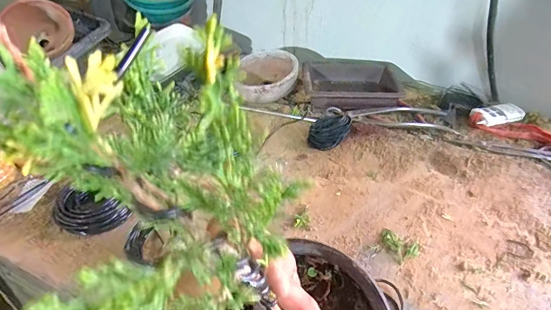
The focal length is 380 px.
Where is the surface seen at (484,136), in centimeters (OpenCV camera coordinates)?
(33.6, -3.0, 61.0)

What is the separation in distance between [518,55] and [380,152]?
29.5 cm

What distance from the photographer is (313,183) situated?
54.4 centimetres

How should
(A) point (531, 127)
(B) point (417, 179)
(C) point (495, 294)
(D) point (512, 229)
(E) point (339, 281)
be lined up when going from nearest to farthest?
(E) point (339, 281)
(C) point (495, 294)
(D) point (512, 229)
(B) point (417, 179)
(A) point (531, 127)

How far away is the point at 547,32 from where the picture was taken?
59.7 centimetres

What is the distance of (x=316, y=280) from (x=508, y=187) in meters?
0.385

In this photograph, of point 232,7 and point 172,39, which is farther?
point 232,7

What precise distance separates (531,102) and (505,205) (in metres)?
0.269

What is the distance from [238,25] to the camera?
2.827ft

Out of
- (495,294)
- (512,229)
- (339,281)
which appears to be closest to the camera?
(339,281)

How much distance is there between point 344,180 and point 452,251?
166 millimetres

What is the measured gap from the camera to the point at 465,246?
0.451m

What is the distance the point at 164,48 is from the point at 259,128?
0.286m

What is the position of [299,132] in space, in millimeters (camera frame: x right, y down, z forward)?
(40, -38, 632)

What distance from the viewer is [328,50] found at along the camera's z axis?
31.37 inches

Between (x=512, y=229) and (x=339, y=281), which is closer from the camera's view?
(x=339, y=281)

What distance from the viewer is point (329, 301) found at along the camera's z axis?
0.868 feet

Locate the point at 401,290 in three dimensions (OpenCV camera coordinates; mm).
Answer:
(136, 146, 411)

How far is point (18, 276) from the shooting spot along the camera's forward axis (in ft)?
1.702

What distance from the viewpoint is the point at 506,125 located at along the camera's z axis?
24.56 inches

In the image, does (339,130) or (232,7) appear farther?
(232,7)

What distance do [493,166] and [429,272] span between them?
0.221 m

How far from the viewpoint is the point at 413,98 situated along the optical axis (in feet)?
2.297
